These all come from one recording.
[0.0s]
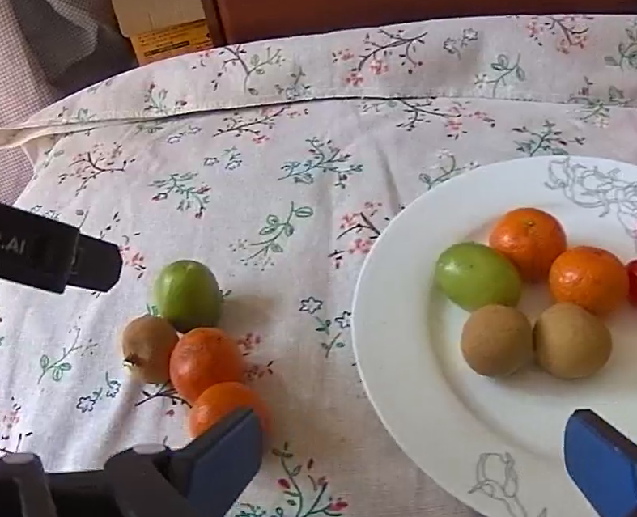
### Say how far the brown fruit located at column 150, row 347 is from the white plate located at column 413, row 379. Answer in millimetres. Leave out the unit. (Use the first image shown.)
112

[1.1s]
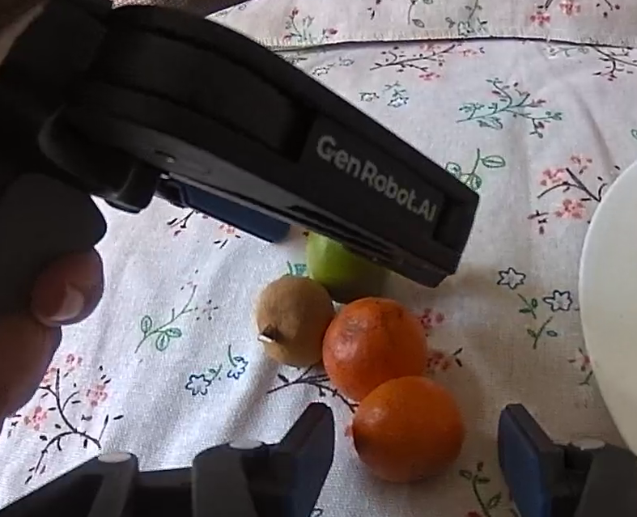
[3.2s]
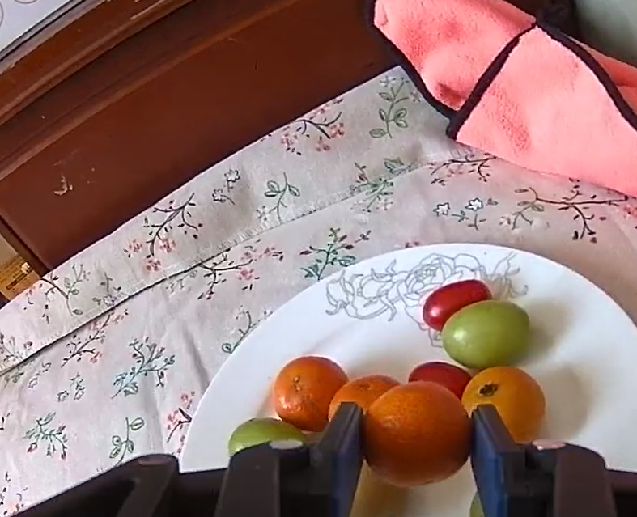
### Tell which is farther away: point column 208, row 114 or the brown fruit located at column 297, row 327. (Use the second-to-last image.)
brown fruit located at column 297, row 327

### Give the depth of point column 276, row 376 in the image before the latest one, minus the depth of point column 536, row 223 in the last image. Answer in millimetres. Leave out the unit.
-100

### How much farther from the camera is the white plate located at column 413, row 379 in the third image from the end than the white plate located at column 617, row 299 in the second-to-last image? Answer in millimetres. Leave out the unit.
56

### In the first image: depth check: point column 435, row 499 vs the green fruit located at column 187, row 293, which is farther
green fruit located at column 187, row 293

